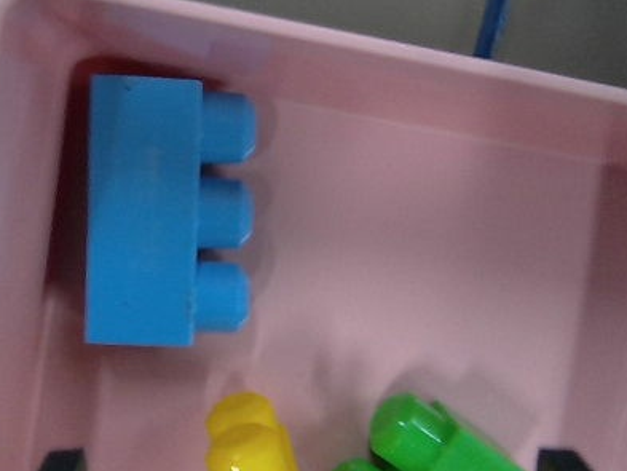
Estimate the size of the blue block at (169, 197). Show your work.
True span: about 10.0 cm
Endpoints: (164, 346), (174, 79)
Apparent span = sqrt((174 - 164)^2 + (346 - 79)^2) = 267 px
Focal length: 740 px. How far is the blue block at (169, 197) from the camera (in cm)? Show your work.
Distance = focal length * true span / apparent span = 740 * 10.0 / 267 = 27.7 cm
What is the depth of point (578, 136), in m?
0.321
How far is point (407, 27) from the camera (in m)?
0.336
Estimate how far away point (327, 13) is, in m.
0.333
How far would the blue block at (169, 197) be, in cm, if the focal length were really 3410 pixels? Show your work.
Distance = focal length * true span / apparent span = 3410 * 10.0 / 267 = 127.7 cm
